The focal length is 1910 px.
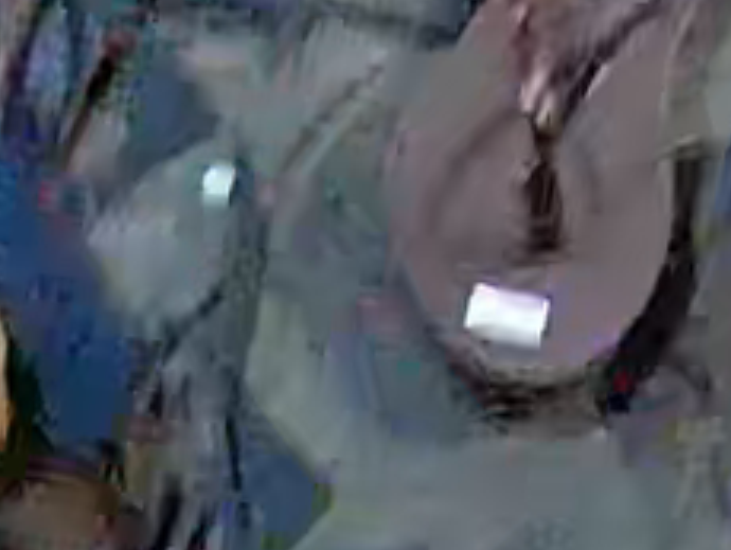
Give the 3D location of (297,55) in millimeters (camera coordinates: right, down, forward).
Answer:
(-24, -76, 667)

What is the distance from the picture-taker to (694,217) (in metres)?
0.62

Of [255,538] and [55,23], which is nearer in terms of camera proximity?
[255,538]

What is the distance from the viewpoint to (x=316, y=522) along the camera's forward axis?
1.916 ft

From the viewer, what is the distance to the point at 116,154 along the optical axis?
645 millimetres

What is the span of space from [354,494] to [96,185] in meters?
0.14

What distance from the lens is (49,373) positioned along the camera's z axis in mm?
595

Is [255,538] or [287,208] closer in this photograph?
[255,538]

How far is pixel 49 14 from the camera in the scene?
0.66 metres

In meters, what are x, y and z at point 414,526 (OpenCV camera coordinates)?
(0.015, 0.077, 0.585)

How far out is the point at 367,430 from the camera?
0.60 meters

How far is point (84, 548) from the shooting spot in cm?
55.9

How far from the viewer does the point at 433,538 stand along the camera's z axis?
58.2cm

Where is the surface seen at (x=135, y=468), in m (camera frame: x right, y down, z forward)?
(-0.070, 0.059, 0.581)

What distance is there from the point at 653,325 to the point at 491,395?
57 mm

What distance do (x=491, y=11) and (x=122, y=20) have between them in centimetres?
12.8

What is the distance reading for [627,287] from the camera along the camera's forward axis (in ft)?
1.99

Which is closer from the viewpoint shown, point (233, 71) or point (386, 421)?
point (386, 421)

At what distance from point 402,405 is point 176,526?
0.08 meters

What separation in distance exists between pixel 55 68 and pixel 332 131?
3.81 inches

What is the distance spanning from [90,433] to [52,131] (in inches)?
4.57
